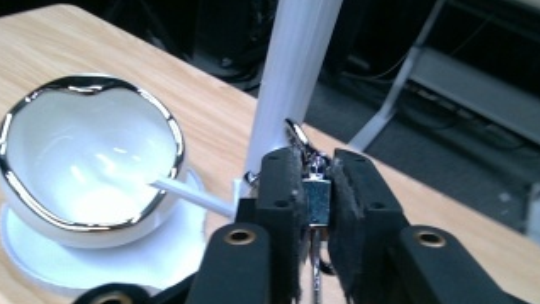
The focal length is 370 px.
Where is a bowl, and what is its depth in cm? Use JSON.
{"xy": [89, 141], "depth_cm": 31.7}
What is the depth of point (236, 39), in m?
1.565
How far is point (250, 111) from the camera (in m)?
0.498
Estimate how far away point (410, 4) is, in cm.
171.0
